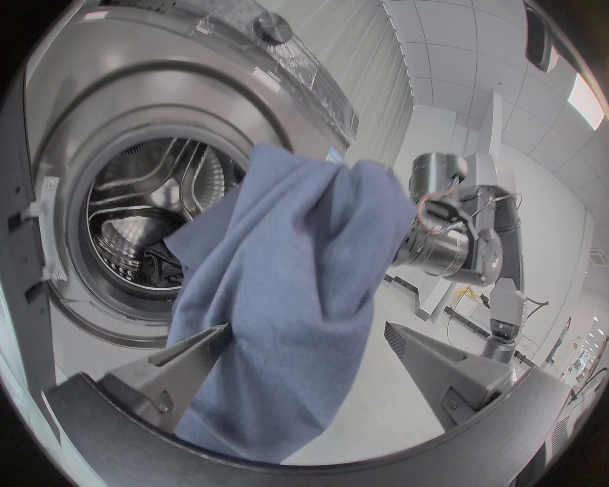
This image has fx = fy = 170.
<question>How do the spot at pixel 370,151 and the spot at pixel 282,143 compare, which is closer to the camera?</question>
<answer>The spot at pixel 282,143</answer>
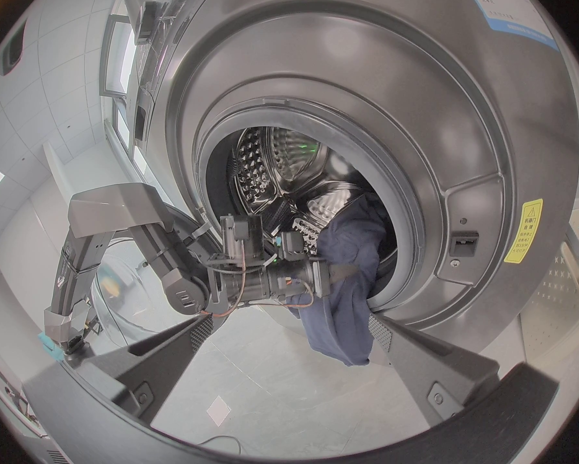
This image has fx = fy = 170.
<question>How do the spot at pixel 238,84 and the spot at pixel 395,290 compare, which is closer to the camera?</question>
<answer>The spot at pixel 238,84</answer>
